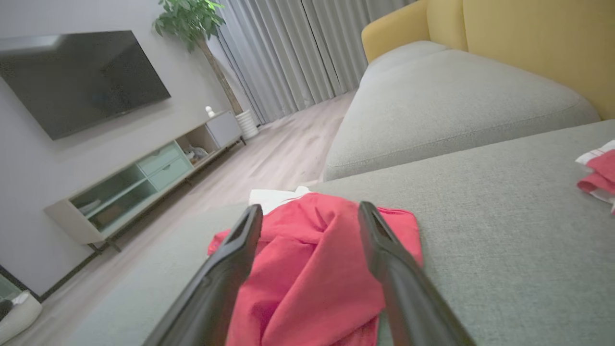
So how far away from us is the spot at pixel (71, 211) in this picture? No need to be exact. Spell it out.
one hundred fifty-one centimetres
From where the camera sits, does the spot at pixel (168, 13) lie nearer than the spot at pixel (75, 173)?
nope
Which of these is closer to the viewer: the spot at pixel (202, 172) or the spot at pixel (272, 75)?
the spot at pixel (202, 172)
